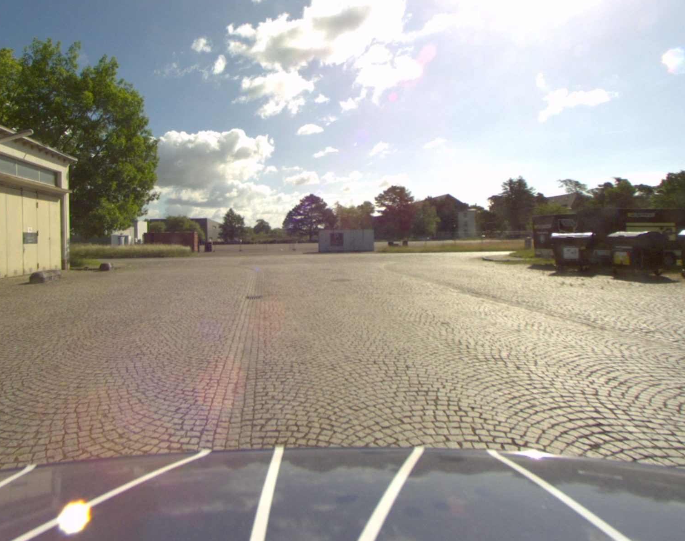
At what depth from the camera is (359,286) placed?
14127 millimetres

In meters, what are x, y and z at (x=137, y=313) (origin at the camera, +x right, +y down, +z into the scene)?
(-4.73, 0.98, 8.88)

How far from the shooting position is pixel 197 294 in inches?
473

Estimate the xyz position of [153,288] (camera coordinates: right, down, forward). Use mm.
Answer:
(-6489, 595, 13253)

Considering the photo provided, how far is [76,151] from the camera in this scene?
22.4 m

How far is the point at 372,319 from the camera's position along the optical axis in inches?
342

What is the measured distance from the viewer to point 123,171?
22192 millimetres

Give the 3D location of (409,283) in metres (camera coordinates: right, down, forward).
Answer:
(2.33, 0.41, 16.22)

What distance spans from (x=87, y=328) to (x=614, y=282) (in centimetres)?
1582

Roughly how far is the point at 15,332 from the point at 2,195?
10.6 m

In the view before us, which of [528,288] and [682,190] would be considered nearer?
[528,288]

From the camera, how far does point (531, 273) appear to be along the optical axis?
1880 cm

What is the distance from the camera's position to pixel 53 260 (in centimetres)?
1749

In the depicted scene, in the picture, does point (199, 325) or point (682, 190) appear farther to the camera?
point (682, 190)

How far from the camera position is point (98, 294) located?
37.3ft

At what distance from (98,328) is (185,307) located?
8.81 feet

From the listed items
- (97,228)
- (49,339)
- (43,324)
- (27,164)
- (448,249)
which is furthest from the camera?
(448,249)

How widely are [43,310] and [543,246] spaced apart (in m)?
20.4

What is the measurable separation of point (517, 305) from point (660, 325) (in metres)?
2.82

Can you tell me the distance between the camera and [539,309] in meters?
10.5

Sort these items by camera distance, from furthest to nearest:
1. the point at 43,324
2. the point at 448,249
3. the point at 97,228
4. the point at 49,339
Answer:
the point at 448,249, the point at 97,228, the point at 43,324, the point at 49,339

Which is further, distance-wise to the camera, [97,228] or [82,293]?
[97,228]

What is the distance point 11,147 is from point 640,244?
2239 cm
